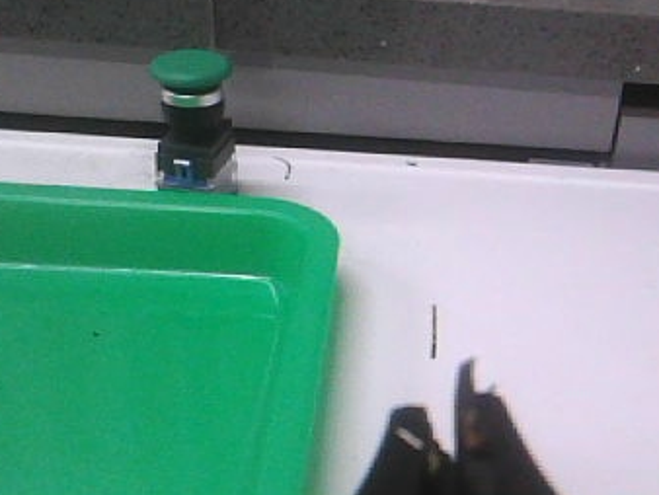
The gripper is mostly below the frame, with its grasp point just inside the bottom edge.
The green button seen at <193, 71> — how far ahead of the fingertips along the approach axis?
Approximately 34.3 centimeters.
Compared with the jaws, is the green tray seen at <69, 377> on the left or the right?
Left.
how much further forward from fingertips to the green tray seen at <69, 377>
Approximately 21.9 centimeters.
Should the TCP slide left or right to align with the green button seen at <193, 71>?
Left.
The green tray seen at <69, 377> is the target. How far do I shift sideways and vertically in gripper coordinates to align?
14.1 centimeters left; 11.4 centimeters down.
